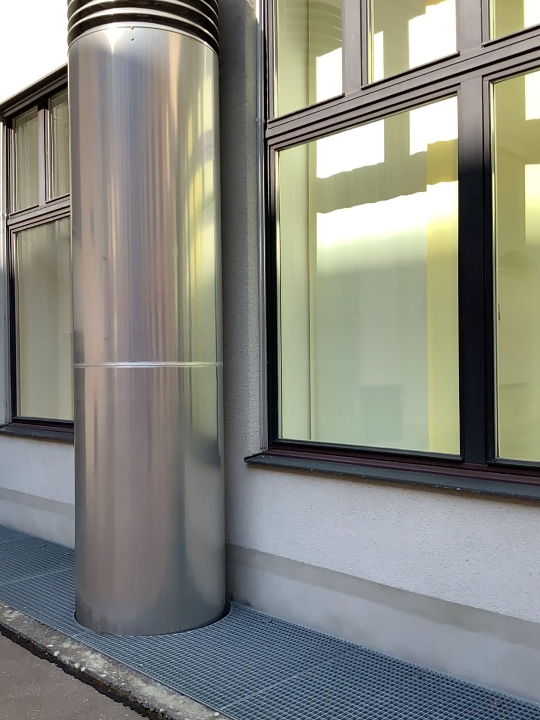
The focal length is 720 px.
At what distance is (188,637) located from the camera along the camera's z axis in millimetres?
3461

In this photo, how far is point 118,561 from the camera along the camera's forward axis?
3.48 m

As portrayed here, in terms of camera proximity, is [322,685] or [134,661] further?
[134,661]

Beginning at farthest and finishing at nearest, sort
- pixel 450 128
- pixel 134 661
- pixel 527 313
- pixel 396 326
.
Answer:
pixel 396 326
pixel 450 128
pixel 527 313
pixel 134 661

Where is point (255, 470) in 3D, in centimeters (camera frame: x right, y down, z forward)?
(-8, 61, 395)

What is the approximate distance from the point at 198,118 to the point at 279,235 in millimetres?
784

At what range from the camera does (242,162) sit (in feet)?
13.4

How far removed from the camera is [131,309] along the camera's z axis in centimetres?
351

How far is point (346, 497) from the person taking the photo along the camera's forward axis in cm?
350

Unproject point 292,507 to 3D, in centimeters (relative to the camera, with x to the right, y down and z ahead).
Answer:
(12, 77, 376)

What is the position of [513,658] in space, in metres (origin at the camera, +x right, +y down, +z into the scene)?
(0.97, 1.19, 2.85)

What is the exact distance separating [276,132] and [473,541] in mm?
2448

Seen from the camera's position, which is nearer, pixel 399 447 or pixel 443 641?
pixel 443 641

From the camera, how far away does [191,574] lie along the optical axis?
3.59 meters

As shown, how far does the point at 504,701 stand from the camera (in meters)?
2.79

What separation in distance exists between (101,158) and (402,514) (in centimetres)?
221

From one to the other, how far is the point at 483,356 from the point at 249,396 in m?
1.40

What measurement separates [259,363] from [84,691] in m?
1.88

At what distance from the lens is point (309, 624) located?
3616mm

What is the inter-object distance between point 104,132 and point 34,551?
2.89 metres

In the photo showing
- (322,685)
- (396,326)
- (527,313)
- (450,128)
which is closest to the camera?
(322,685)

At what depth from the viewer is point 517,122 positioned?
336 centimetres

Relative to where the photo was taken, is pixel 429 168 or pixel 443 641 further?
pixel 429 168
